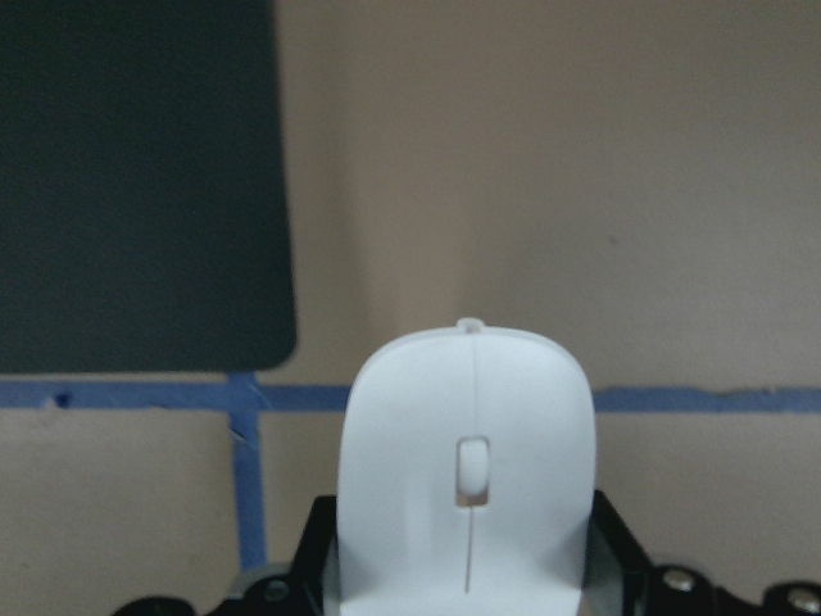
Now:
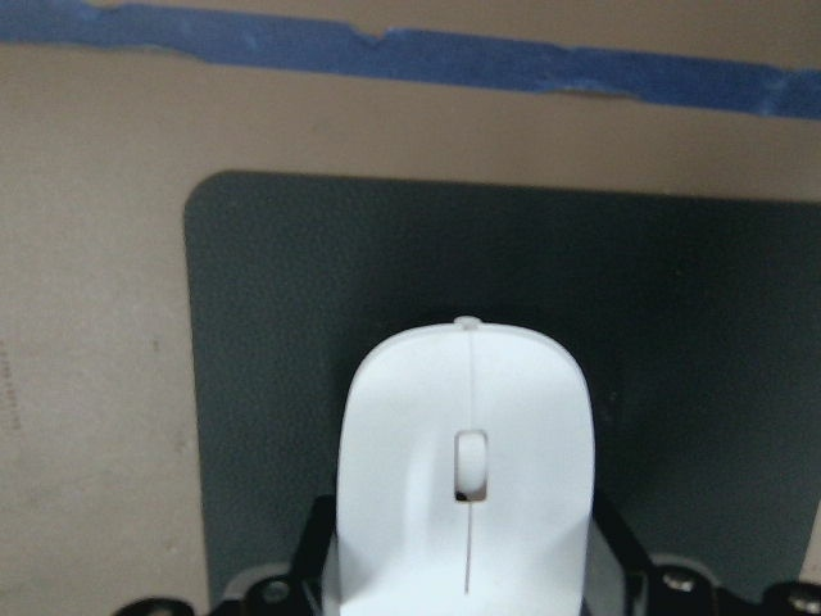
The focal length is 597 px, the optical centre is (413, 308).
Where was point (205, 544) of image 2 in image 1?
out of view
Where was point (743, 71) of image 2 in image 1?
out of view
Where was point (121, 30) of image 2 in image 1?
out of view
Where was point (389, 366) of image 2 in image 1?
moved
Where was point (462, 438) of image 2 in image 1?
moved
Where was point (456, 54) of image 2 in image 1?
out of view
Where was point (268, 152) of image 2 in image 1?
out of view
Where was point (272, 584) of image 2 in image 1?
on the gripper
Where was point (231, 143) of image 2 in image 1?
out of view
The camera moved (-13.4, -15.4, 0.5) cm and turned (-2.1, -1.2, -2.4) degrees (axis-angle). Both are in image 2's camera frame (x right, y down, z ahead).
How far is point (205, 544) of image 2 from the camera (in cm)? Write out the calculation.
In image 1: out of view, so can't triangulate
Estimated depth ≈ 15.6 cm
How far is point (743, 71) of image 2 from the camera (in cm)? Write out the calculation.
In image 1: out of view, so can't triangulate
Estimated depth ≈ 12.8 cm
